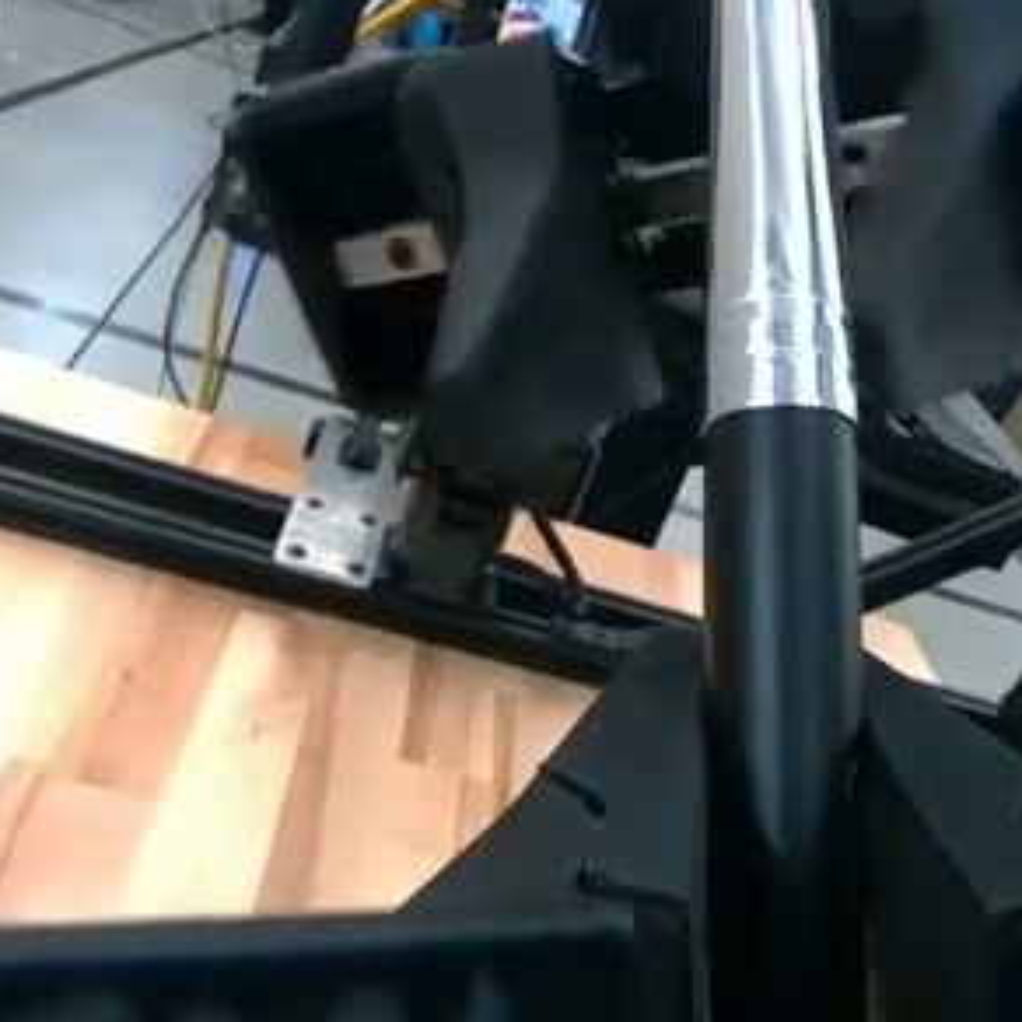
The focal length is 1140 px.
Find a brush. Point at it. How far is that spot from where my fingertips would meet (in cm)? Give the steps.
Where the fingertips would meet: at (776, 688), depth ≈ 11.0 cm
Brush: at (782, 862), depth ≈ 8.1 cm
Forward = object depth − fingertip depth = 8.1 − 11.0 = -2.9 cm
Right of the fingertips ≈ -0.2 cm
Down from the fingertips ≈ 0.8 cm
Straight-line distance = √(forward² + right² + down²) = √((-2.9)² + (-0.2)² + 0.8²) = 3.0 cm
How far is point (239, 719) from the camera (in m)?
0.488
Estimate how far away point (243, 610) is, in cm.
55.5
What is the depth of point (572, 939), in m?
0.037
